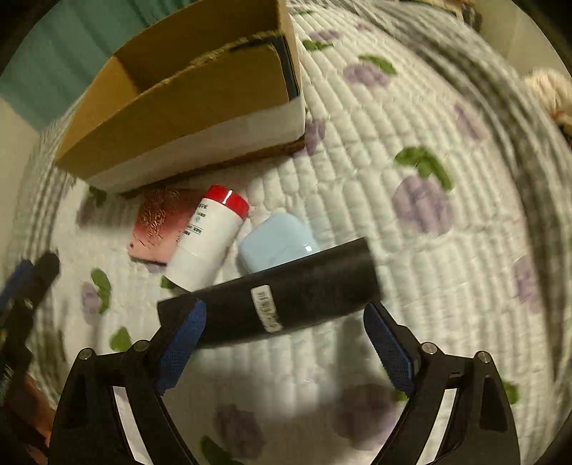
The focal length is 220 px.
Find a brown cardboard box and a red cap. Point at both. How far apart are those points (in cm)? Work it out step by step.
Brown cardboard box: at (205, 88), depth ≈ 9.1 cm
Red cap: at (217, 192), depth ≈ 14.5 cm
Offset across the image ≈ 4.9 cm
Depth offset = 14.5 - 9.1 = 5.4 cm
Total distance = √(offset across the image² + depth offset²) = √(4.9² + 5.4²) = 7.3 cm
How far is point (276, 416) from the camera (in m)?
0.11
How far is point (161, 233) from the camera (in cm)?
16.7
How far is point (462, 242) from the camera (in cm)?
11.6
